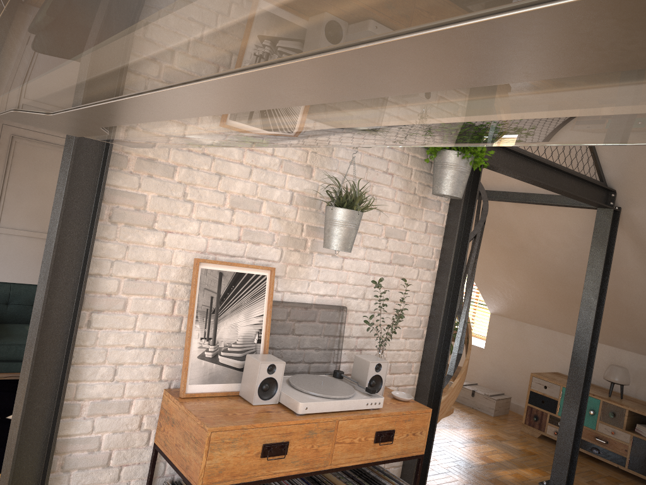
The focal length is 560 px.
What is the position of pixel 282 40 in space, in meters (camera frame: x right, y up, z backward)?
(-0.02, 0.07, -0.21)

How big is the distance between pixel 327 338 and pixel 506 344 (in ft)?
15.7

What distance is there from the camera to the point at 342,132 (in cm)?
38

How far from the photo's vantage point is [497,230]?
5.96m

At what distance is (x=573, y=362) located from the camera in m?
4.62

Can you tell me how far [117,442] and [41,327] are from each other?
25.3 inches

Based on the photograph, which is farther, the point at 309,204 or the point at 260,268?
the point at 309,204

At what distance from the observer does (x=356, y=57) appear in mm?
210

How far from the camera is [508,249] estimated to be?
6.05m

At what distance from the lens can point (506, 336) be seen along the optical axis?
703 cm

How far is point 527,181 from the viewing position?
12.9 ft

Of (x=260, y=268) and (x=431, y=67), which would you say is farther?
(x=260, y=268)

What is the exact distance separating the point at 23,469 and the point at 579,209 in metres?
4.57

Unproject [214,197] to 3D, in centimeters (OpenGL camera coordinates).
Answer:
(-48, 10, -249)

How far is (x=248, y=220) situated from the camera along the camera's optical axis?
102 inches

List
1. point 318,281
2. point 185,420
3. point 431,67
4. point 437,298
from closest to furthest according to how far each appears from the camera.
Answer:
point 431,67 < point 185,420 < point 318,281 < point 437,298

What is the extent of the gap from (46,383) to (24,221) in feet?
15.8

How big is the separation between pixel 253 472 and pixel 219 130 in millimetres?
2034

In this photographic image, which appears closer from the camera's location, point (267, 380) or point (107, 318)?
point (107, 318)

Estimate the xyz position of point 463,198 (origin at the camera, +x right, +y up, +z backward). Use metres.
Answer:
(0.85, 0.12, -3.39)

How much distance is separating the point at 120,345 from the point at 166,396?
296 millimetres

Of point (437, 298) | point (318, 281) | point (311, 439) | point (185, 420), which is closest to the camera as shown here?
point (185, 420)

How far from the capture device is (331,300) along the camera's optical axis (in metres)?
2.96
